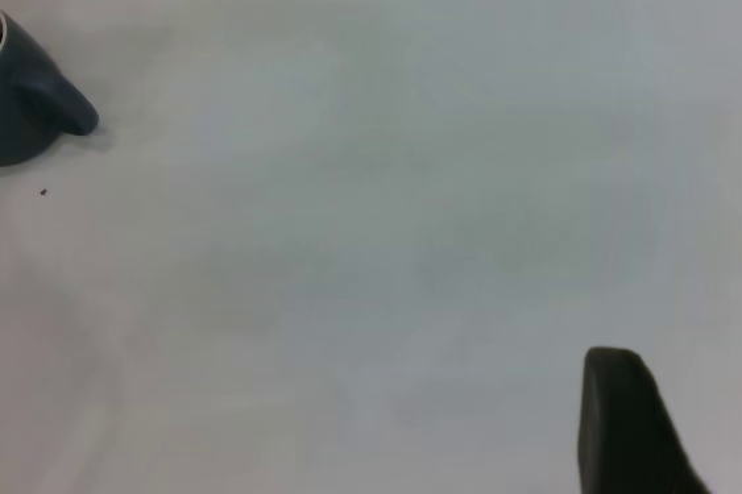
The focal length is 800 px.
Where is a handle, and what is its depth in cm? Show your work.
Position in the image: (48, 88)
Opposite edges: (48, 109), (71, 85)
Span in the image = √((71 − 48)² + (109 − 85)²) = 33 px
Actual span ≈ 2.2 cm
Distance = focal length × actual span ÷ span in the image = 800 × 2.2 ÷ 33 = 53.3 cm
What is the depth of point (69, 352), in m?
0.493
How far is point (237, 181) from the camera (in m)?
0.548
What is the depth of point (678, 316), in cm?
48.5
